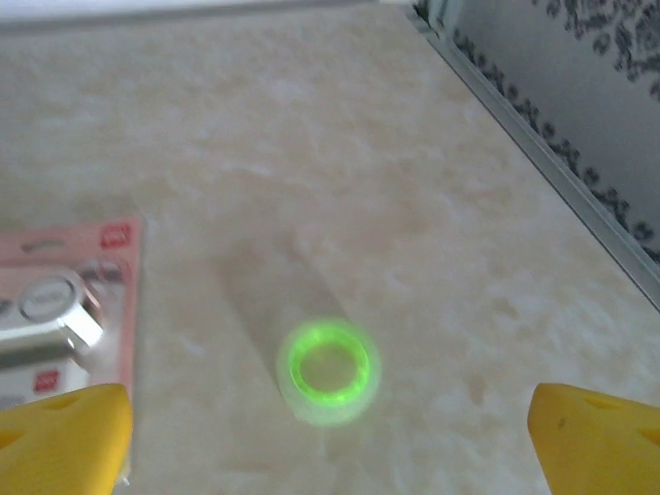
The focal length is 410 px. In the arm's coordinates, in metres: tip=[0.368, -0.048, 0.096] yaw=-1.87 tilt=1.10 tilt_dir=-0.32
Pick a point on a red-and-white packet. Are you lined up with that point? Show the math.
Red-and-white packet: at (56, 319)
Spot straight below the gripper: (324, 471)
Error right in the image ≈ -0.112 m
Error up in the image ≈ 0.050 m
Image right, in the arm's axes = (cos(yaw), sin(yaw)) = (cos(-1.87), sin(-1.87)) = (-0.295, -0.956)
Image up, in the arm's axes = (-sin(yaw), cos(yaw)) = (0.956, -0.295)
Move = error right × image right + error up × image up = -0.112 × (-0.295, -0.956) + 0.050 × (0.956, -0.295) = (0.081, 0.092) m
Goal = tip + move = (0.368, -0.048) + (0.081, 0.092) = (0.449, 0.044) m
Distance to move = √(0.081² + 0.092²) = 0.123 m
Lined up (within 0.02 m)? 0.123 ≥ 0.02, so no
